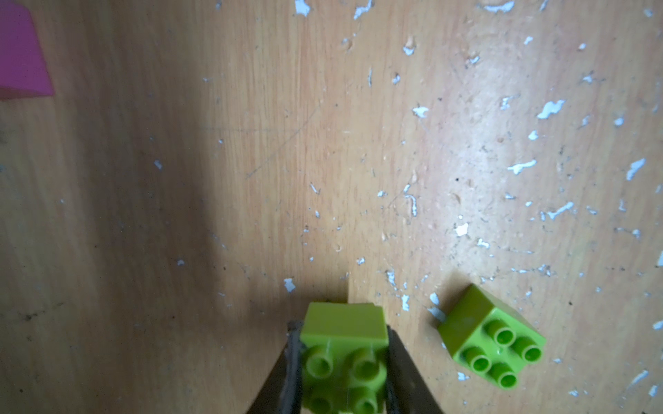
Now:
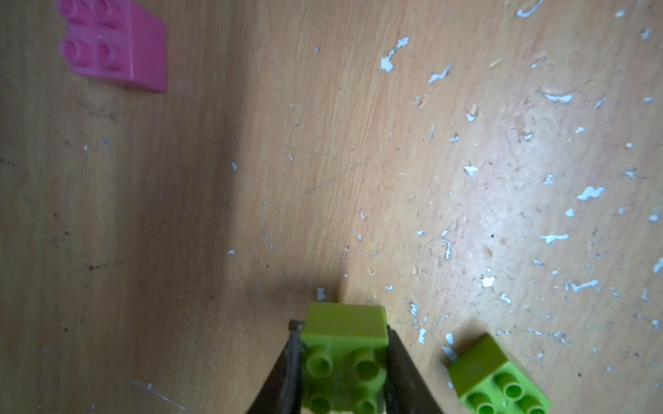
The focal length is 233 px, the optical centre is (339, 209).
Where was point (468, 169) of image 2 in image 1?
[418, 110]
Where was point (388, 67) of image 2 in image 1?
[305, 10]
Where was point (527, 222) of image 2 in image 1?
[490, 155]
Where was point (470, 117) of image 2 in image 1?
[408, 50]
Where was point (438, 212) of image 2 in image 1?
[394, 166]
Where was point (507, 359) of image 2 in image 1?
[493, 306]
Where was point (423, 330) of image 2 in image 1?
[405, 297]
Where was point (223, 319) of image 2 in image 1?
[191, 337]
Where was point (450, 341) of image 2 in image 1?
[435, 301]
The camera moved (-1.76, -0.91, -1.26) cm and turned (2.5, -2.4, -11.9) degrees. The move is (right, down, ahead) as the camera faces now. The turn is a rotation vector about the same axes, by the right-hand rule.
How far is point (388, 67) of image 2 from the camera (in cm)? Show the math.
Match in image 1: (305, 10)
Lens distortion: small, but non-square pixels can throw off triangulation
Depth ≈ 11.0 cm
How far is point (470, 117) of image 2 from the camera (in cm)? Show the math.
Match in image 1: (408, 50)
Lens distortion: small, but non-square pixels can throw off triangulation
Depth ≈ 11.0 cm
